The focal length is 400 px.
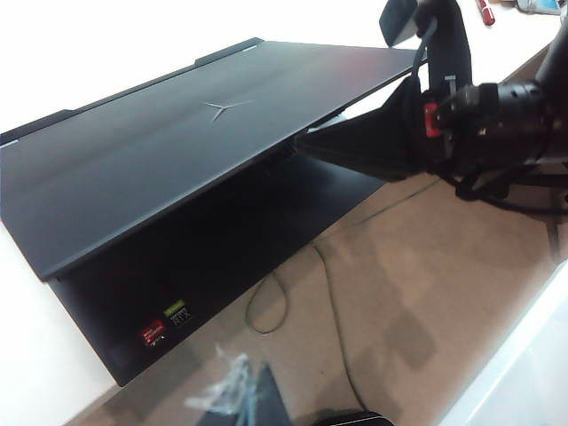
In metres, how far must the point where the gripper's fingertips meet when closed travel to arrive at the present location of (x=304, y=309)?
1.146

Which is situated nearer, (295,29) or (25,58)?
(25,58)

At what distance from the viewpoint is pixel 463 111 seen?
0.742 feet

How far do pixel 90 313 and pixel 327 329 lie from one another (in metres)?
0.956

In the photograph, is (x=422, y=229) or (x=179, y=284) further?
(x=422, y=229)

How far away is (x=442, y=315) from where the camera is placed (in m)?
1.297

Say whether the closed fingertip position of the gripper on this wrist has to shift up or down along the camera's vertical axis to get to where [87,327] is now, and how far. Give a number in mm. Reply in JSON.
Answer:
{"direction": "down", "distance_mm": 48}

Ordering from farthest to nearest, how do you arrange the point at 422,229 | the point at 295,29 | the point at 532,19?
the point at 422,229 > the point at 532,19 > the point at 295,29

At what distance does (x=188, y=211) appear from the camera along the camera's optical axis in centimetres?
37.6

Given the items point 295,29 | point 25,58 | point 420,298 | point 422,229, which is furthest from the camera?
point 422,229

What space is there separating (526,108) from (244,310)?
1.032 metres

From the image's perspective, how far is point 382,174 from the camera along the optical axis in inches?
10.13

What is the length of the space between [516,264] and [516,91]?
4.705ft

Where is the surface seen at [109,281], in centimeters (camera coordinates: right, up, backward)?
(-14.7, -5.5, -32.8)

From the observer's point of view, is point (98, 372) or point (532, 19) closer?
point (98, 372)

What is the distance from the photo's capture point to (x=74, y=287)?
1.049ft

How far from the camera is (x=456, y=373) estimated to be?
120.8 cm

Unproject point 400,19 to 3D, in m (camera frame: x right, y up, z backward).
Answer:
(0.077, 0.137, -0.286)

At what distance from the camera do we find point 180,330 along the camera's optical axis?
32.1 cm

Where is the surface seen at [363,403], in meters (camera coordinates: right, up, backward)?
(0.197, -0.519, -1.110)

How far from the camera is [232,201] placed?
1.291 ft

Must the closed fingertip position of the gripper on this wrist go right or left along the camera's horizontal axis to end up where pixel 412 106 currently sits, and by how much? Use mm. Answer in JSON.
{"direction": "right", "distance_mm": 82}

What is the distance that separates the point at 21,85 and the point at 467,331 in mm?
1307

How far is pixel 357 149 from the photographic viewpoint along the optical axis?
0.839 ft

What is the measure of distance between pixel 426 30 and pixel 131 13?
42.4cm

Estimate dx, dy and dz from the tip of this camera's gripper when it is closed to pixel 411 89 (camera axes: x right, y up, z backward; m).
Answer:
(0.082, 0.114, -0.150)

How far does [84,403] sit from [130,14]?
0.466m
